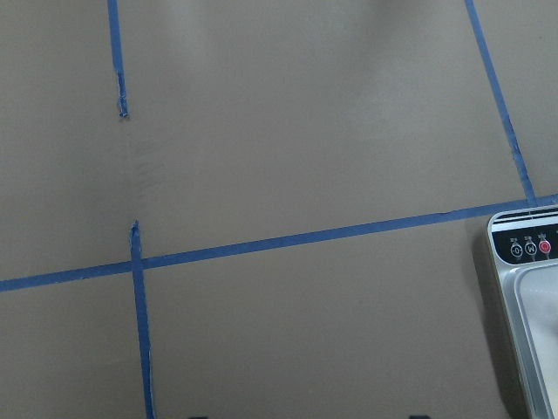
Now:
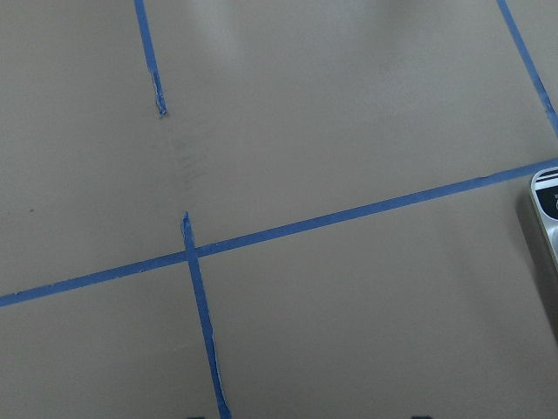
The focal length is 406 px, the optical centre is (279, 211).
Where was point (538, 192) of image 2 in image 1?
[494, 234]
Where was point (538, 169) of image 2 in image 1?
[497, 211]
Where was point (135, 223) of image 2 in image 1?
[82, 227]
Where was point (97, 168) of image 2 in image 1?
[48, 167]
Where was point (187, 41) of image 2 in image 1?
[158, 44]
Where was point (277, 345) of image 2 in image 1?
[216, 367]
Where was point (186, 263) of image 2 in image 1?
[130, 274]
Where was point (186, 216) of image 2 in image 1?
[135, 225]
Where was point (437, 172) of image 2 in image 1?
[397, 203]
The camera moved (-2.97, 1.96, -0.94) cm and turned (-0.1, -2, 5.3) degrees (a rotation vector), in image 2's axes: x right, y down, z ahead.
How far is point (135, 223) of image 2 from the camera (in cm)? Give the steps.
In image 1: (82, 227)
Lens distortion: small
With the camera's turn undone = (82, 227) rotated by (0.1, 2, -5.3) degrees = (101, 243)
Shift in x = 101 − 135 = -34 px
Pixels from centre = 101 − 279 = -178 px
Depth = (focal length × move right − pixels from centre × move ahead) ÷ shift = (406 × (-2.97) − (-178) × (-0.94)) ÷ (-34) = (-1205.82 − 167.32) ÷ (-34) = -1373.14 ÷ (-34) = 40.4 cm
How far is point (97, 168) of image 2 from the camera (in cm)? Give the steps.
In image 1: (48, 167)
Lens distortion: small
With the camera's turn undone = (48, 167) rotated by (0.1, 2, -5.3) degrees = (63, 188)
Shift in x = 63 − 97 = -34 px
Pixels from centre = 63 − 279 = -216 px
Depth = (focal length × move right − pixels from centre × move ahead) ÷ shift = (406 × (-2.97) − (-216) × (-0.94)) ÷ (-34) = (-1205.82 − 203.04) ÷ (-34) = -1408.86 ÷ (-34) = 41.4 cm
